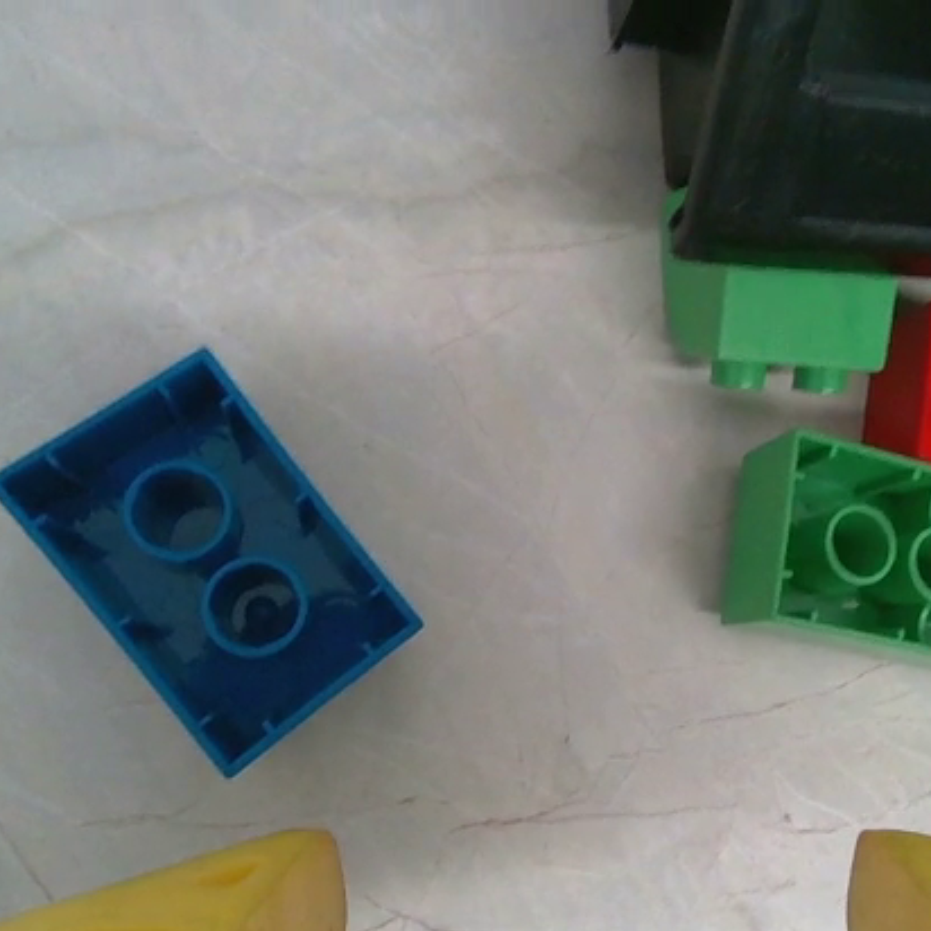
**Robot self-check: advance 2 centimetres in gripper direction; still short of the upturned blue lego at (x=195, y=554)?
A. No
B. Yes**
B. Yes

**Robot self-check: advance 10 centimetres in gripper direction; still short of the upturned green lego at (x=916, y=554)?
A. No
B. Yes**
A. No

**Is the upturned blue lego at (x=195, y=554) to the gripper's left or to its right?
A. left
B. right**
A. left

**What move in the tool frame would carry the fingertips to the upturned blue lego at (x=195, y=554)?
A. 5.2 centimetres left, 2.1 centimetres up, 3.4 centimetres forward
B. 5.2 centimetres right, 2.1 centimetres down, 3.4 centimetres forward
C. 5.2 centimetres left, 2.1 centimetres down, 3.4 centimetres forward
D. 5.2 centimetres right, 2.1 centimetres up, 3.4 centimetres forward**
A. 5.2 centimetres left, 2.1 centimetres up, 3.4 centimetres forward

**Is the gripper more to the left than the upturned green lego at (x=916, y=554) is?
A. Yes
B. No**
A. Yes

